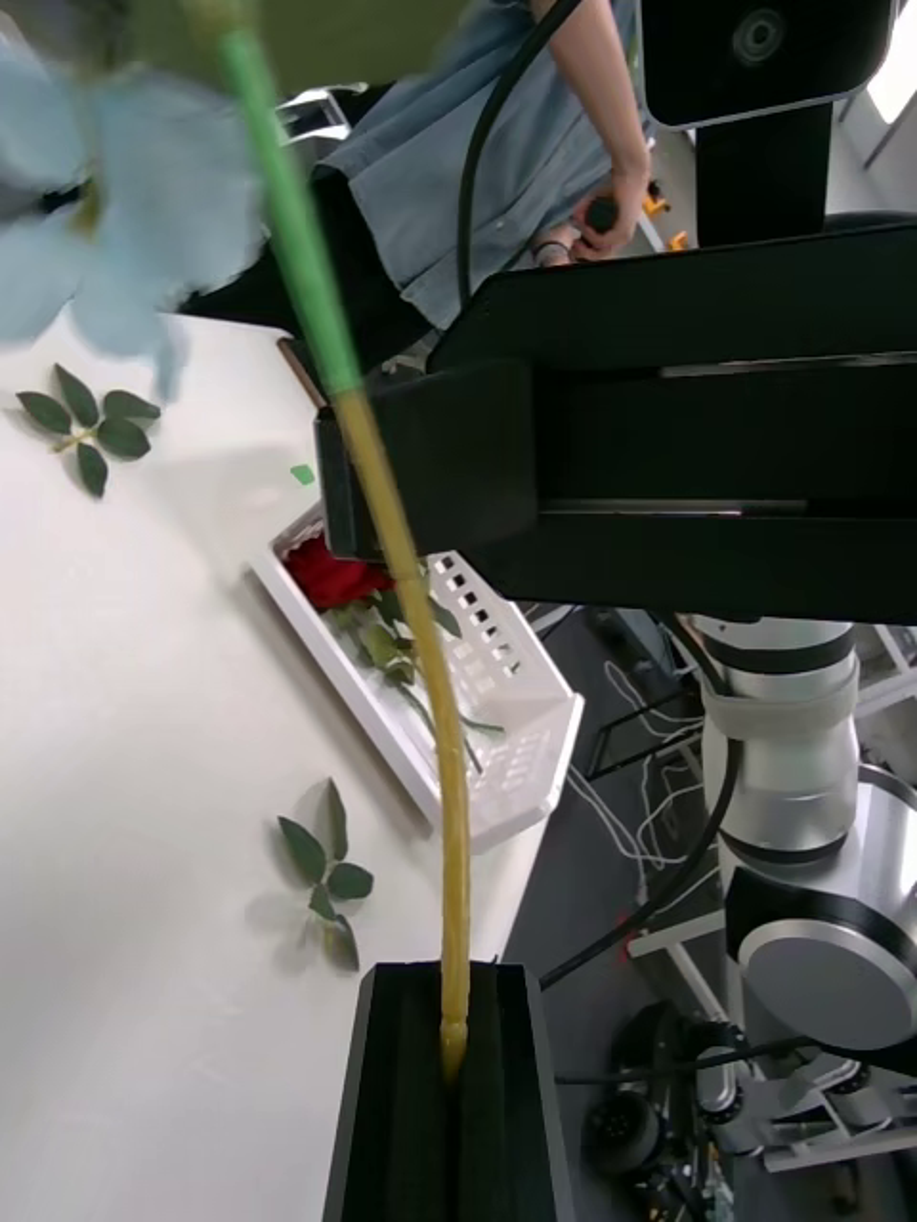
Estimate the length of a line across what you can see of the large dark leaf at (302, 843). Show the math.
Physical size ≈ 5.1 cm
Endpoints: (290, 819), (320, 880)
Apparent size = √((320 − 290)² + (880 − 819)²) = 68 px
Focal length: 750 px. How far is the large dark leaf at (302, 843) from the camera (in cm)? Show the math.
Depth = focal length × physical size / apparent size = 750 × 5.1 / 68 = 56.2 cm
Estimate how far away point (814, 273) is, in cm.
12.1
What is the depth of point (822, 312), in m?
0.121
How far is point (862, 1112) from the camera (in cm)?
194.4
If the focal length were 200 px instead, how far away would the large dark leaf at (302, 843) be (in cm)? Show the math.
Depth = focal length × physical size / apparent size = 200 × 5.1 / 68 = 15.0 cm
